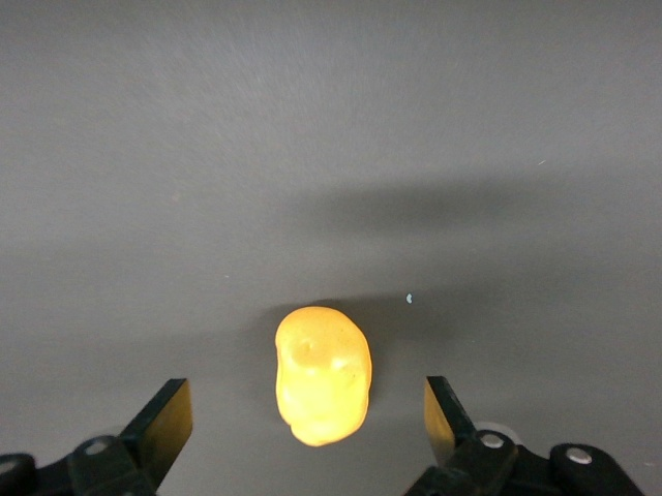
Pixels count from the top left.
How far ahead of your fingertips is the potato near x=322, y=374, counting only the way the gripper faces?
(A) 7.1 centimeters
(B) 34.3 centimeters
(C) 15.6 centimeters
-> A
